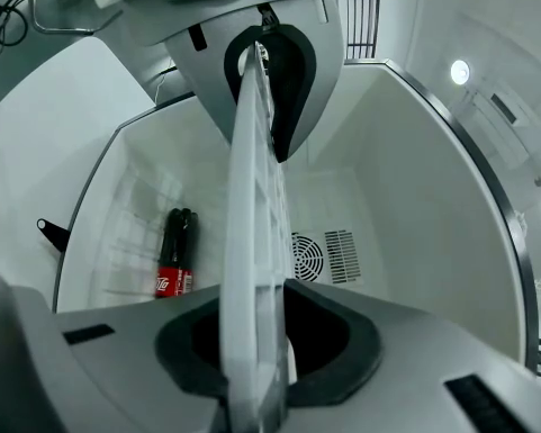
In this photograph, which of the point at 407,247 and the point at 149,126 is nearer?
the point at 407,247

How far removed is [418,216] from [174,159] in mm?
373

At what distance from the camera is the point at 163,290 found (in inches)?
9.49

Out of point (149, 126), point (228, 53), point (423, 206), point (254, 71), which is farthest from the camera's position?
point (149, 126)

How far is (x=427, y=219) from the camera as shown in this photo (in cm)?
13.8

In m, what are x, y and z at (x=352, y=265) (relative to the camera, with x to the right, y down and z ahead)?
(0.136, 0.084, 0.264)

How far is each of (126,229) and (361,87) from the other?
0.40 m

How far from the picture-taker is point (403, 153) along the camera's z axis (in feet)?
0.52

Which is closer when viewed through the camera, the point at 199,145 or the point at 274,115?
the point at 274,115

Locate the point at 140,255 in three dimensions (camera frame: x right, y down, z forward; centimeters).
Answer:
(-21.3, 6.9, 23.8)

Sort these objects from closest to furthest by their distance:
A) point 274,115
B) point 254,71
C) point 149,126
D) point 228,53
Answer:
point 228,53, point 254,71, point 274,115, point 149,126

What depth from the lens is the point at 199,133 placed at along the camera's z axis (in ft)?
0.76

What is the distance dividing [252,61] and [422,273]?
268 millimetres

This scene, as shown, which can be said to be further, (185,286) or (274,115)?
(185,286)

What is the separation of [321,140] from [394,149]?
0.400ft

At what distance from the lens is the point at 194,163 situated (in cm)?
28.9

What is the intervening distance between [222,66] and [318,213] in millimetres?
278

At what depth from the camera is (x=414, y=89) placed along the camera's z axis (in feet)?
0.38

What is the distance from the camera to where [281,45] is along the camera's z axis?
0.255 ft

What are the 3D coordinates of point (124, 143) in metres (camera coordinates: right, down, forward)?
(-0.242, -0.114, 0.211)

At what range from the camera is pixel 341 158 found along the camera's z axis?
0.30 metres

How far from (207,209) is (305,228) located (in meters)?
0.21

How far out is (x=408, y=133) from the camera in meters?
0.14
